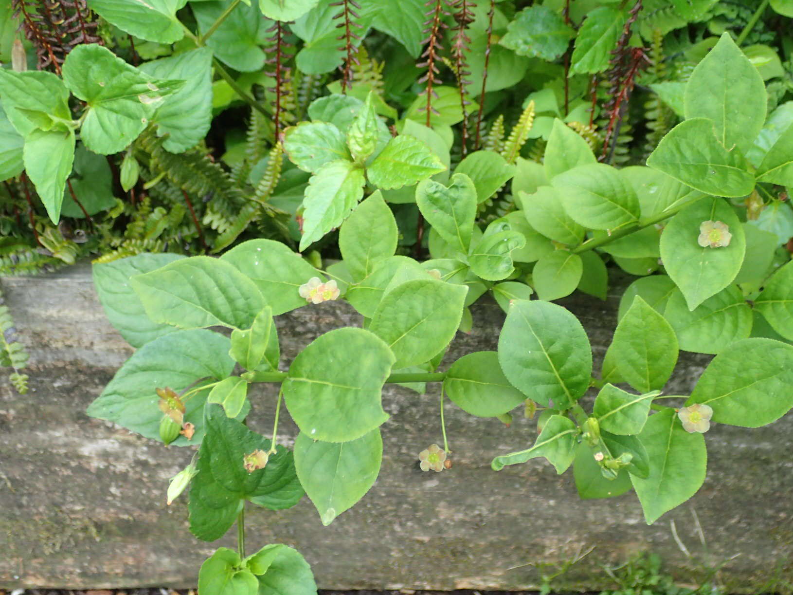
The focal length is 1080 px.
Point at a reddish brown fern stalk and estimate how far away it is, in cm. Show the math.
Location: (278, 72)
Opposite edges: (278, 22), (278, 140)
Size in pixels = 140 − 22 = 118 px
True size ≈ 6.4 cm
Distance from the camera = focal length × true size ÷ size in pixels = 1080 × 6.4 ÷ 118 = 58.6 cm
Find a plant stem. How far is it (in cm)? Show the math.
Location: (632, 227)
Opposite edges: (572, 252), (706, 195)
Size in pixels = √((706 − 572)² + (252 − 195)²) = 146 px
True size ≈ 7.3 cm
Distance from the camera = focal length × true size ÷ size in pixels = 1080 × 7.3 ÷ 146 = 54.0 cm
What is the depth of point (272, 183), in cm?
58.0
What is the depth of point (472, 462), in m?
0.667
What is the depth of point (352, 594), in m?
0.765
